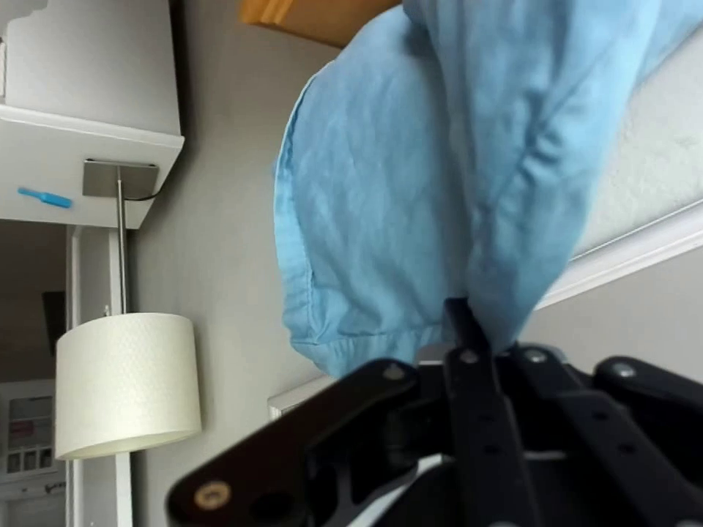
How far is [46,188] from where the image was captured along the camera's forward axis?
119.6 centimetres

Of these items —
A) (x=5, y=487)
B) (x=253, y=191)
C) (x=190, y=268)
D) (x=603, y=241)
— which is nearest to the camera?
(x=603, y=241)

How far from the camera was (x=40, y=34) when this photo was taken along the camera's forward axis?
1.074 m

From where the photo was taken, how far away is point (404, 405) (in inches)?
4.58

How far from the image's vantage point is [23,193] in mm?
1199

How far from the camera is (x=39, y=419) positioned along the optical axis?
4.193m

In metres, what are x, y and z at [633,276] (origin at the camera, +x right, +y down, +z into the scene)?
(0.195, 0.009, 0.363)

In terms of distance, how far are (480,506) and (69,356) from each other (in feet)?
3.581

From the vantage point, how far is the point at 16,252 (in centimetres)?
263.5

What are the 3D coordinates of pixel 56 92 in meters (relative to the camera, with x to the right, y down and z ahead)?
(-0.554, -0.322, 1.044)

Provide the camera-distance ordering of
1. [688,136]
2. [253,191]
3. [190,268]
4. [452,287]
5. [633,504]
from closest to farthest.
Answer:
[633,504] < [452,287] < [688,136] < [253,191] < [190,268]

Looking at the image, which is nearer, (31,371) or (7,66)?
(7,66)

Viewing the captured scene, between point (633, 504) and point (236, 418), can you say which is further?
point (236, 418)

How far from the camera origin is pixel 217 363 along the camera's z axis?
3.548 feet

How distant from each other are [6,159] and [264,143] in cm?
55.5

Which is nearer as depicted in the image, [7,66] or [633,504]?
[633,504]

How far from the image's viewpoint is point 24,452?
4.060m

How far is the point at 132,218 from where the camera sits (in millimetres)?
1364

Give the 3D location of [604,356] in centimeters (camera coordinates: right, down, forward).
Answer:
(18.6, 6.8, 38.5)

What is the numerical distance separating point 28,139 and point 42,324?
2888 millimetres

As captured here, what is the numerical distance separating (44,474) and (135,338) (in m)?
3.848

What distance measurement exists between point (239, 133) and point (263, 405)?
1.628 feet

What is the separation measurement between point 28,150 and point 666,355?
114.2cm
